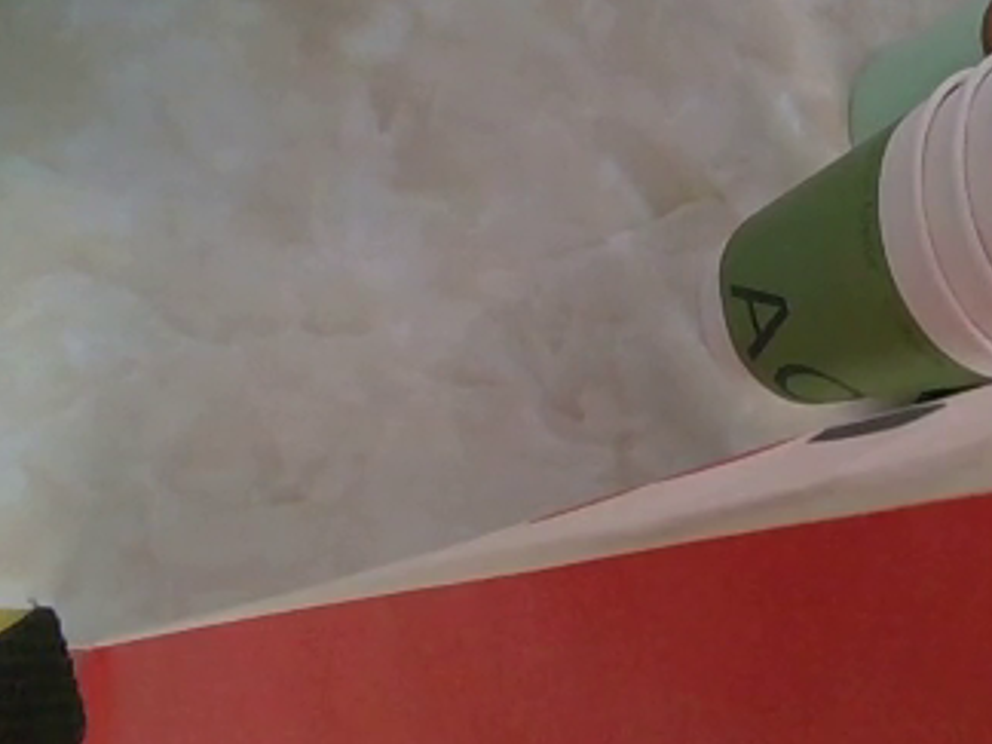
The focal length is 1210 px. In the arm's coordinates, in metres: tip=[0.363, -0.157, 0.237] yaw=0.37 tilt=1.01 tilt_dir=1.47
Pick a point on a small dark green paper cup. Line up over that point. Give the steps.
Small dark green paper cup: at (806, 316)
Going straight down, the gripper lands at: (60, 713)
Error right in the image ≈ 0.168 m
Error up in the image ≈ 0.111 m
Image right, in the arm's axes = (cos(yaw), sin(yaw)) = (cos(0.37), sin(0.37)) = (0.932, 0.362)
Image up, in the arm's axes = (-sin(yaw), cos(yaw)) = (-0.362, 0.932)
Move = error right × image right + error up × image up = 0.168 × (0.932, 0.362) + 0.111 × (-0.362, 0.932) = (0.116, 0.164) m
Target = tip + move = (0.363, -0.157) + (0.116, 0.164) = (0.479, 0.007) m
Length of the move = √(0.116² + 0.164²) = 0.201 m
Lined up already (within 0.02 m)? 0.201 ≥ 0.02, so no
